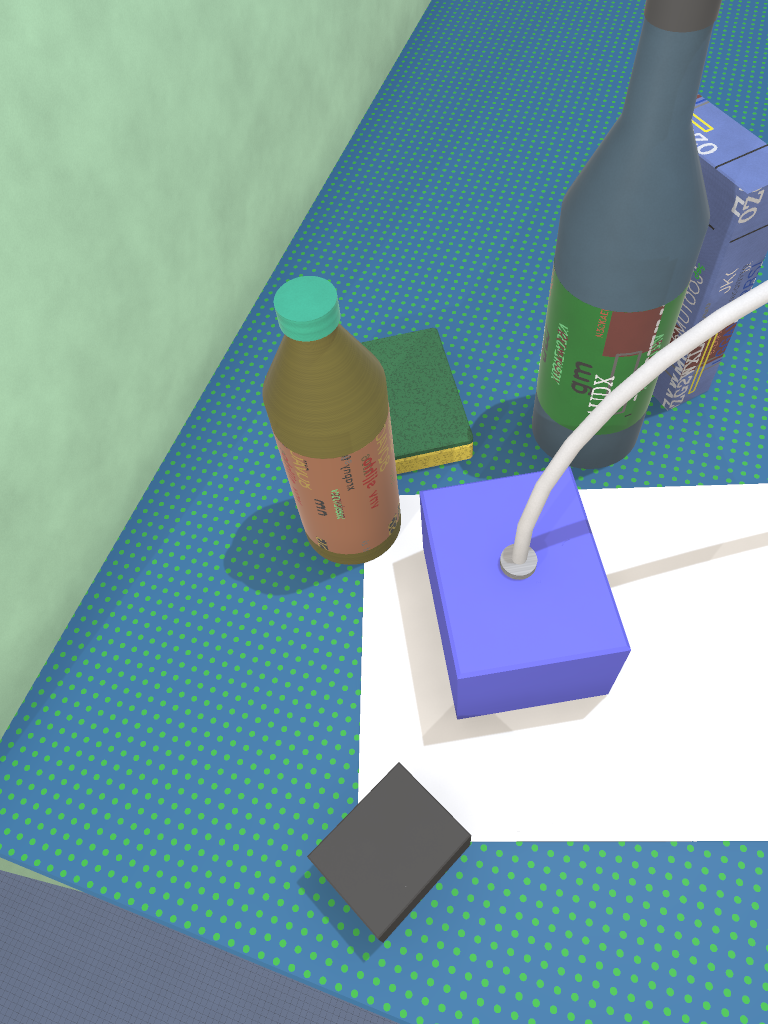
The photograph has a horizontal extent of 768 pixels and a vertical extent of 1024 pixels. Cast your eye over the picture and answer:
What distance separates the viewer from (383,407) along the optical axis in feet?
1.380

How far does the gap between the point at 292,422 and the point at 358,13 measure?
51.7 centimetres

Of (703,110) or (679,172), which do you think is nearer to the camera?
(679,172)

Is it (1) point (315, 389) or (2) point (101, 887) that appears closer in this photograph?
(1) point (315, 389)

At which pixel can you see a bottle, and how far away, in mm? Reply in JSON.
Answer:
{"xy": [332, 426], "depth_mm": 402}

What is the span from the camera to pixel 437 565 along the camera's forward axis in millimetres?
438

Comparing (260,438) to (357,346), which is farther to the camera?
(260,438)

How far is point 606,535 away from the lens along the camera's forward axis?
20.63 inches

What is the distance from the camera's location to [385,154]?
757 millimetres

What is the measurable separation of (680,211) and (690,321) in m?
0.135

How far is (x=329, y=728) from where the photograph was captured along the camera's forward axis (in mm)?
472

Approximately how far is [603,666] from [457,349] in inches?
11.65

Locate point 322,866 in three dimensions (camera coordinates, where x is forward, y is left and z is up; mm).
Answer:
(400, 31, -180)

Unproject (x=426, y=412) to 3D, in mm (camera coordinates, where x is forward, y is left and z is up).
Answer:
(559, -30, 71)

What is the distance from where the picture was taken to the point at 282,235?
68.3 centimetres

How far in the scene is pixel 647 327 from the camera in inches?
17.22

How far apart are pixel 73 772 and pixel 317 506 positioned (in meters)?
0.215

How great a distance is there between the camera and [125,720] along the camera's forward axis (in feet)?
1.587
